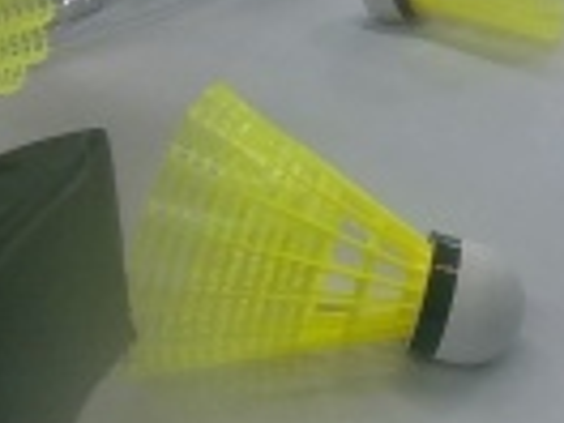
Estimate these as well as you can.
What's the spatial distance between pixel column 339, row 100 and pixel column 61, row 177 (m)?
0.245
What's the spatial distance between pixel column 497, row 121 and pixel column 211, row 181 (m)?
0.133
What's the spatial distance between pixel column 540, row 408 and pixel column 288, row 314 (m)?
0.057
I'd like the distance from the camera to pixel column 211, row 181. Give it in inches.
7.7
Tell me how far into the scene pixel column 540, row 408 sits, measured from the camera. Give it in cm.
19.5
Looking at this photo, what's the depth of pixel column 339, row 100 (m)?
0.323
